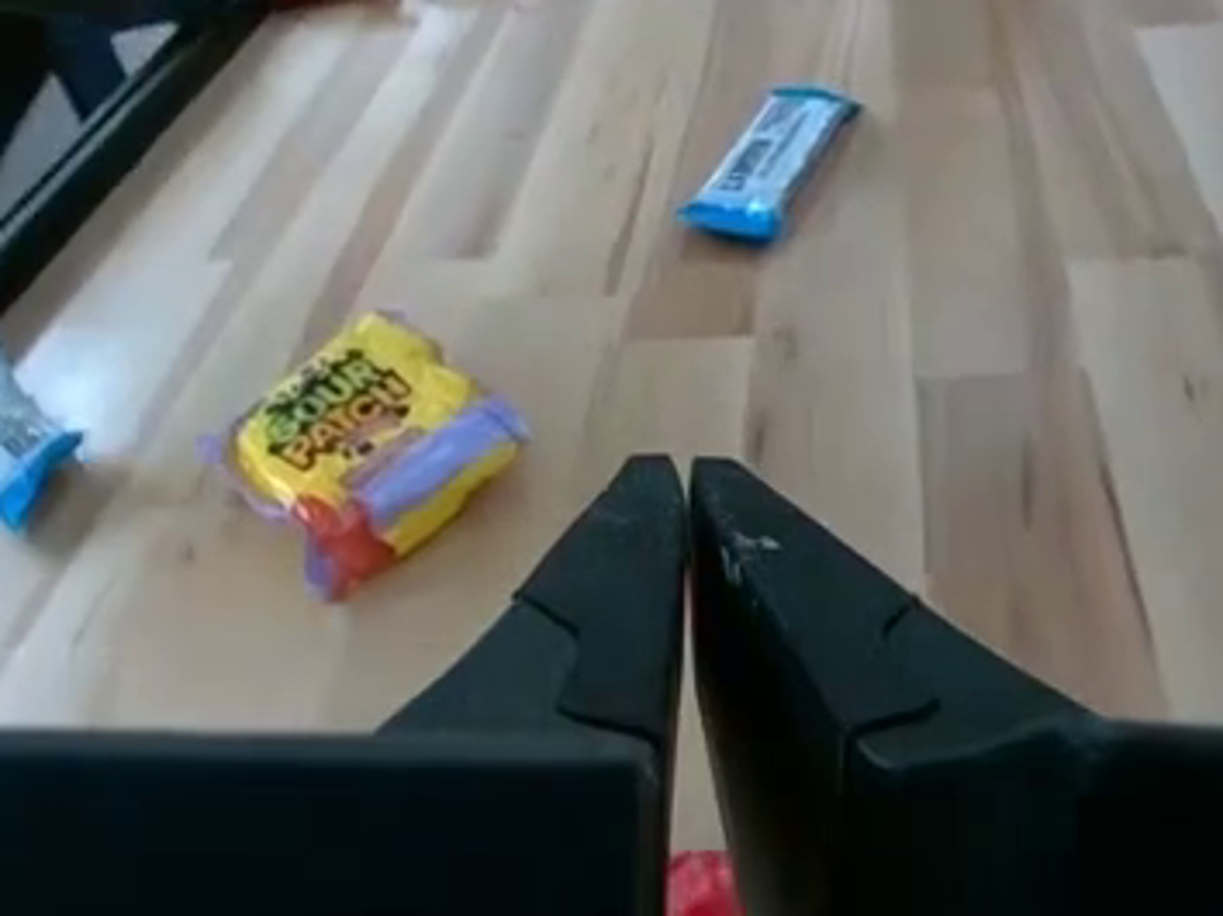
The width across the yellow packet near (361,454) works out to 5.8 centimetres.
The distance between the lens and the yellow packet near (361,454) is 28.8 centimetres.
